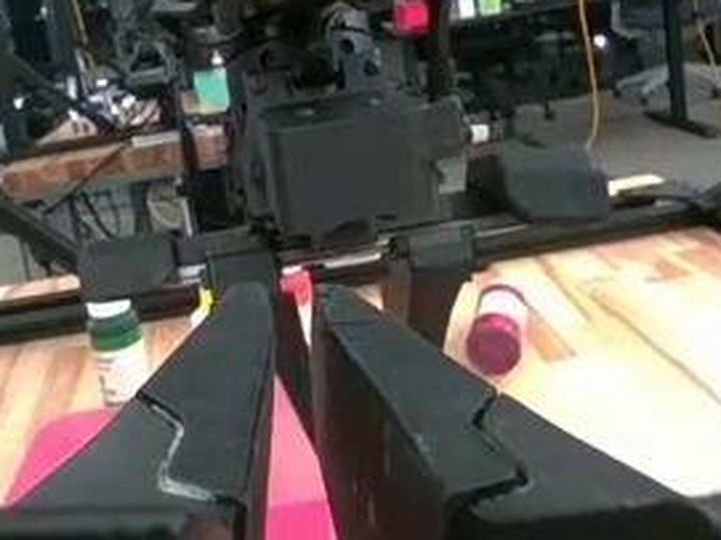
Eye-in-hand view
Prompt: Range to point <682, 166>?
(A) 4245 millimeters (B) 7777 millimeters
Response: A

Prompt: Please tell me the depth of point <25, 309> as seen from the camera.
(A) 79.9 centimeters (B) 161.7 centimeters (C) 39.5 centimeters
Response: A

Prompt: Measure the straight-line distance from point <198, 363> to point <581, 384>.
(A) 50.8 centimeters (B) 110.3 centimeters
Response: A

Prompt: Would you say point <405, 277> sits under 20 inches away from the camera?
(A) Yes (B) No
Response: A

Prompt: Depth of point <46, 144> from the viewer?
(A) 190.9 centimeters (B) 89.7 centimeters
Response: A

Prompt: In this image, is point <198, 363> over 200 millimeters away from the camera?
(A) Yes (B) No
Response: B

